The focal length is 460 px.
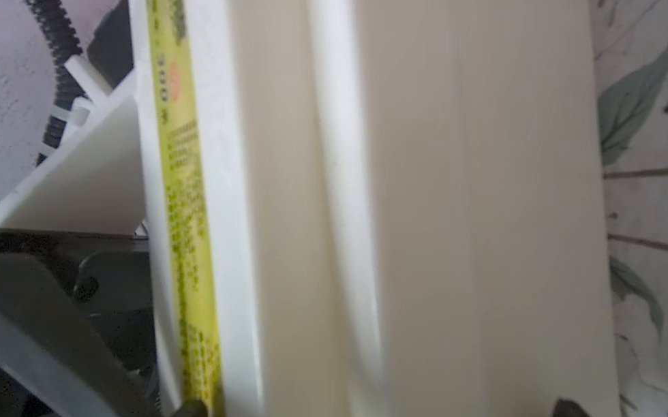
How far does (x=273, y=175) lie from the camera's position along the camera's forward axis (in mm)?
76

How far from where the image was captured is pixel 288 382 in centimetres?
7.9

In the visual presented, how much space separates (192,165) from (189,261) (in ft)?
0.070

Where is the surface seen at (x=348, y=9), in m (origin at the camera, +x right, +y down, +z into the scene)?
(0.002, -0.028, 0.066)

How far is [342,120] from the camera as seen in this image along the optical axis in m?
0.072

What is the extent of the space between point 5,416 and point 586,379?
14.1 centimetres

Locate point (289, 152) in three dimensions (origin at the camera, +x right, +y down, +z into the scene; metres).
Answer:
(-0.007, -0.009, 0.076)

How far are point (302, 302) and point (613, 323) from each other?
0.281ft

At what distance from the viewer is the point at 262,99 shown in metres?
0.074

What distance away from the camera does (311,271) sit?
0.260 ft

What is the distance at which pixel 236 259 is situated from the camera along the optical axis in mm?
81

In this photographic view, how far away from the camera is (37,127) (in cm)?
57.0

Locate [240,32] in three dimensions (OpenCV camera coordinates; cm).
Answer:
(-1.4, -2.6, 7.1)

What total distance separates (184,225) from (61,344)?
0.125 feet

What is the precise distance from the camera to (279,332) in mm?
79

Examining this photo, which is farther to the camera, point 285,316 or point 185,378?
point 185,378

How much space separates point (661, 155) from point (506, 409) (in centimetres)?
6.5

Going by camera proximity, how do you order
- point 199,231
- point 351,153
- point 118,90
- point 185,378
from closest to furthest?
point 351,153
point 199,231
point 185,378
point 118,90

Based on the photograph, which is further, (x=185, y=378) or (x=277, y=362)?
(x=185, y=378)

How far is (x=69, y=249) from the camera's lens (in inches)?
5.97

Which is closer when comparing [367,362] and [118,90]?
[367,362]

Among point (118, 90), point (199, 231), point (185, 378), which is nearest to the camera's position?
point (199, 231)

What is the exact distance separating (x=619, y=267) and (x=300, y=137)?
0.292ft
